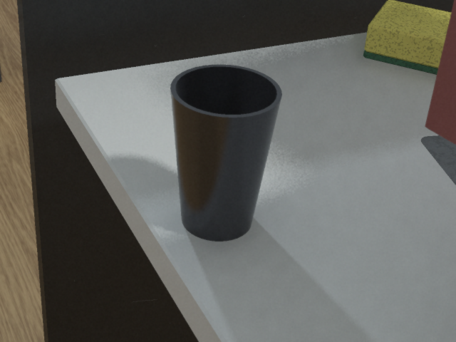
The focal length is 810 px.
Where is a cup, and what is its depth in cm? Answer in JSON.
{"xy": [221, 145], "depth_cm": 46.5}
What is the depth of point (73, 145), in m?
0.794
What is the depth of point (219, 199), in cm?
49.2
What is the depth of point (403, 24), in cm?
74.2
